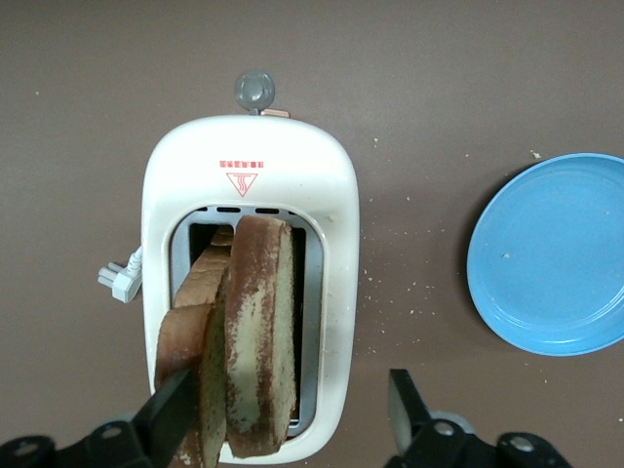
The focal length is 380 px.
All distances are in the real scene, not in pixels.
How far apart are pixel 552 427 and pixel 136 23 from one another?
59.3cm

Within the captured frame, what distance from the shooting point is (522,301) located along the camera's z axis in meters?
0.38

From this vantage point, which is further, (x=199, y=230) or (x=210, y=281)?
(x=199, y=230)

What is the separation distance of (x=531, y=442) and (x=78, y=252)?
16.26 inches

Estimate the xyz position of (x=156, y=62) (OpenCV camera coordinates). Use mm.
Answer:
(-146, -162, 346)

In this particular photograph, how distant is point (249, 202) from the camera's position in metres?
0.21

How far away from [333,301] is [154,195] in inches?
4.65

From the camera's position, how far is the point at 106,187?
368mm

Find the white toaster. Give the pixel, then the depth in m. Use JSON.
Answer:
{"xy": [253, 171], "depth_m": 0.204}

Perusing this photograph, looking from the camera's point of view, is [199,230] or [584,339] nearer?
[199,230]

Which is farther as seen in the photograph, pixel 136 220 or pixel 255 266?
pixel 136 220

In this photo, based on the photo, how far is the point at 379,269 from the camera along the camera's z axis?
1.259 ft

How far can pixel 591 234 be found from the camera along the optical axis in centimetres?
36.8

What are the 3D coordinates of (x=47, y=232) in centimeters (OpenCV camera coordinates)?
(-27.0, -0.6, 37.7)

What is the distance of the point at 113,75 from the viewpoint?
34.8 centimetres

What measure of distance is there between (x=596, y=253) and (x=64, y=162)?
0.53 meters

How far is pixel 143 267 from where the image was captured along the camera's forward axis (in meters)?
0.22

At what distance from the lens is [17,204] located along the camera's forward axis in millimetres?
372

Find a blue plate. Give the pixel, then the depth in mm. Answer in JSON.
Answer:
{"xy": [550, 253], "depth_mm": 373}
